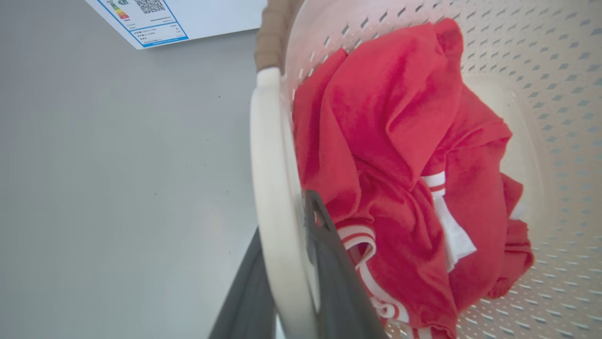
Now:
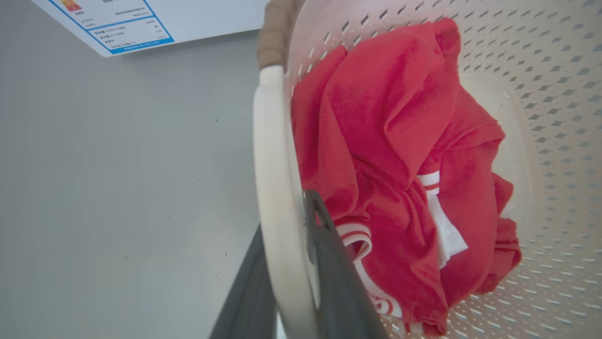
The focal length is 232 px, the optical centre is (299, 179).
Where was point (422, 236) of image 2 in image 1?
[429, 238]
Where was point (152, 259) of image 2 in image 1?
[159, 262]
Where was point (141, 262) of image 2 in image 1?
[149, 265]
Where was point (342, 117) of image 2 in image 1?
[343, 119]
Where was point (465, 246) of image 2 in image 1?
[474, 249]
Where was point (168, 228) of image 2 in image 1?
[174, 232]
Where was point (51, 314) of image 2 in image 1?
[61, 317]
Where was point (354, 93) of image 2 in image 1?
[355, 95]
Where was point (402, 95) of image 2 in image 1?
[404, 95]
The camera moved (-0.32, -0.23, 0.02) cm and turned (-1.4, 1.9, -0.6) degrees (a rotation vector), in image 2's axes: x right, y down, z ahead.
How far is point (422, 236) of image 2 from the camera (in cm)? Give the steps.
Match in image 1: (429, 238)
Lens distortion: small
Corrected for the turn = (429, 238) rotated by (1.4, -1.9, 0.6) degrees = (418, 232)
Disparity in x = 418 - 422 = -4 px, too small to triangulate
Estimated depth ≈ 14.0 cm
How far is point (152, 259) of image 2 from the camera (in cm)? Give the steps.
Match in image 1: (159, 262)
Lens distortion: small
Corrected for the turn = (159, 262) rotated by (1.4, -1.9, 0.6) degrees = (149, 256)
Disparity in x = 149 - 152 = -3 px, too small to triangulate
Estimated depth ≈ 22.4 cm
